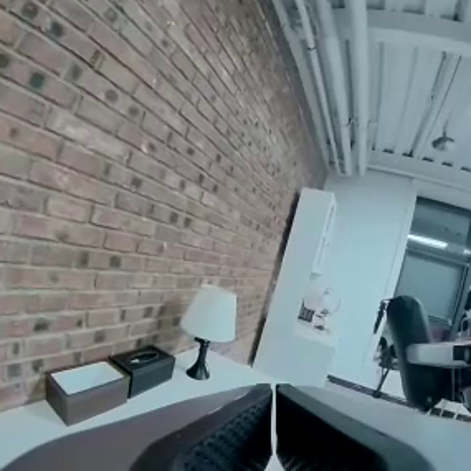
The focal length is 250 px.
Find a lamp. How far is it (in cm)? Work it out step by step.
Pixel: (209, 318)
Edges: (187, 333), (233, 333)
Apparent size = 233 - 187 = 46 px
Physical size ≈ 17.1 cm
Distance from the camera = focal length · physical size / apparent size = 250 · 17.1 / 46 = 92.9 cm
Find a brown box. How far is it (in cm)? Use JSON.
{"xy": [83, 390], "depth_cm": 49.6}
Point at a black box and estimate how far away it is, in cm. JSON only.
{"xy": [149, 364], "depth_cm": 74.2}
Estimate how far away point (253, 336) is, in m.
2.02
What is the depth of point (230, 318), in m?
0.93
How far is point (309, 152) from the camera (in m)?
2.22
